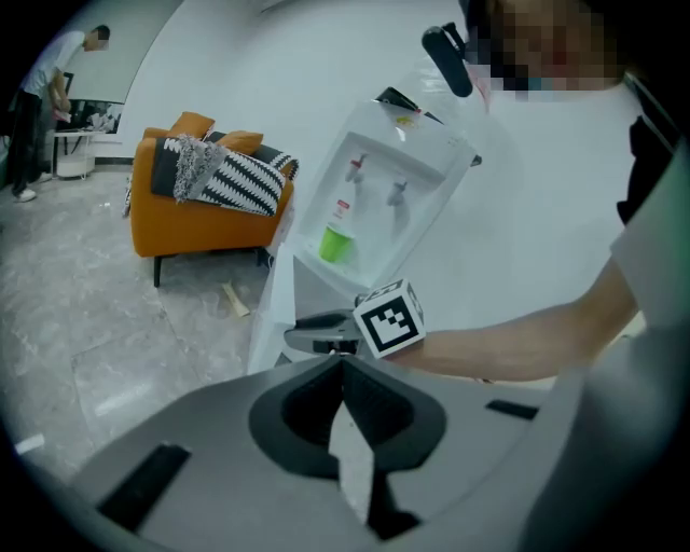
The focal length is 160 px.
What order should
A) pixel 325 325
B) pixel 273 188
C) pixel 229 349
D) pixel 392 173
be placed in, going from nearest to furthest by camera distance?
pixel 325 325 → pixel 392 173 → pixel 229 349 → pixel 273 188

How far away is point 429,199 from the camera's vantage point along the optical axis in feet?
0.99

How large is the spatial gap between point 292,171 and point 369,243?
0.68 meters

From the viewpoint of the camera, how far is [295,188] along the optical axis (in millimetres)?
775

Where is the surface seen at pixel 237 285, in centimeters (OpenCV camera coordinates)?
(-54.0, 4.5, 74.0)

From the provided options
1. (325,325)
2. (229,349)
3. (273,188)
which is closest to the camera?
(325,325)

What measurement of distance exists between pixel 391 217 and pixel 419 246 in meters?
0.30

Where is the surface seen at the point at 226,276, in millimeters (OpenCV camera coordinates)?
(-609, 2, 740)

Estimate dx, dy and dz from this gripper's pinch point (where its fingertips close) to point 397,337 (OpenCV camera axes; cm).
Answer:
(5.3, 1.7, 6.4)

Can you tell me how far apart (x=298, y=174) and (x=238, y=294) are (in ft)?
2.24

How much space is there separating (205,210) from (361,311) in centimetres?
65.9

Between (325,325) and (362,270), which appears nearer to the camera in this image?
(325,325)

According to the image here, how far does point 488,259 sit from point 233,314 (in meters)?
1.04

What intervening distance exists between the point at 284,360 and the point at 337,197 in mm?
597

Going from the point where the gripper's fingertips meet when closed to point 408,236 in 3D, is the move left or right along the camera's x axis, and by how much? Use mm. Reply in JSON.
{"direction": "right", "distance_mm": 128}

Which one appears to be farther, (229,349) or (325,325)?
(229,349)

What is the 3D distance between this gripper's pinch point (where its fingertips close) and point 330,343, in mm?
109

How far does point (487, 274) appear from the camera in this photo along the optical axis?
19.57 inches

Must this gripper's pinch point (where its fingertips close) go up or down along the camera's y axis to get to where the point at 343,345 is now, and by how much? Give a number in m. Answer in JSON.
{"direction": "down", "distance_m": 0.037}

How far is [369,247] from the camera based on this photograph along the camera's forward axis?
39.0cm

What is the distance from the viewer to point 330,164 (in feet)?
1.15

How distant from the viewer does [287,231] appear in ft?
2.77

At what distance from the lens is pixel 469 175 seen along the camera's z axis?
1.483ft

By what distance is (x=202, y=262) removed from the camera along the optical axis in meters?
0.70

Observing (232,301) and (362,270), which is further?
(232,301)

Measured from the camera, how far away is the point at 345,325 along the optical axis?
229 mm

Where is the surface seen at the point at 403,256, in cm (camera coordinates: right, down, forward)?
(12.8, -4.3, 33.6)
